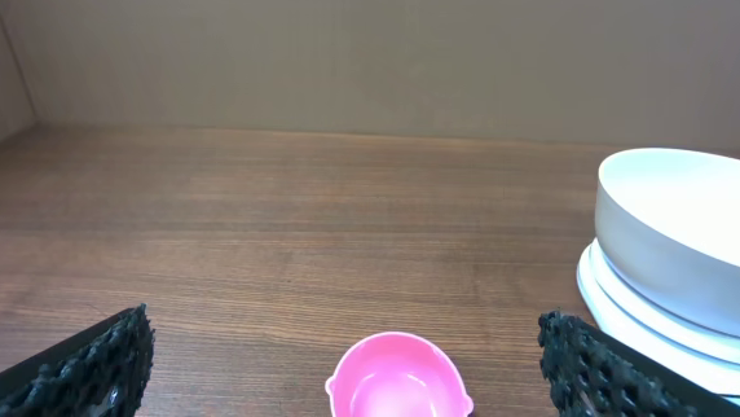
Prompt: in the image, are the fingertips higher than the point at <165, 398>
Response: yes

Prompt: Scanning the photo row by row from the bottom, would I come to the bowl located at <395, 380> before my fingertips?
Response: yes

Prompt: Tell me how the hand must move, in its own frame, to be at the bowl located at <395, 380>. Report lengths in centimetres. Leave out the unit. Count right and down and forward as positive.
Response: (2.4, 14.5, 10.5)

